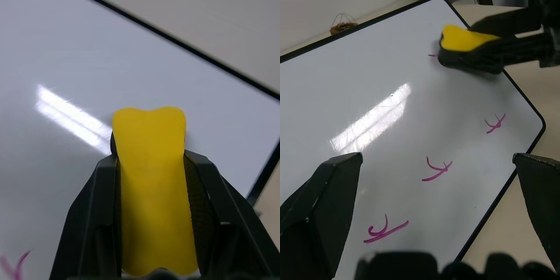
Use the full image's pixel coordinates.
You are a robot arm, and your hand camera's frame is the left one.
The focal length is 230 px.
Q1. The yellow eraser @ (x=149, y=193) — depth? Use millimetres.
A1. Somewhere near 88 millimetres.

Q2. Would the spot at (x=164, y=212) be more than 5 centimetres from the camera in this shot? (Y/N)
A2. Y

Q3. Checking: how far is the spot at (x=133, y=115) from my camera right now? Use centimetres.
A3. Roughly 10.5 centimetres.

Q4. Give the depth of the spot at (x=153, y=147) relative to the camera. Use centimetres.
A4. The camera is 9.7 centimetres from the spot at (x=153, y=147).

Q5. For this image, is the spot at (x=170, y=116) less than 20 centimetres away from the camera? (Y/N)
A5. Y

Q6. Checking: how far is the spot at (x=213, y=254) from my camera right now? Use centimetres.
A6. About 6.8 centimetres from the camera.

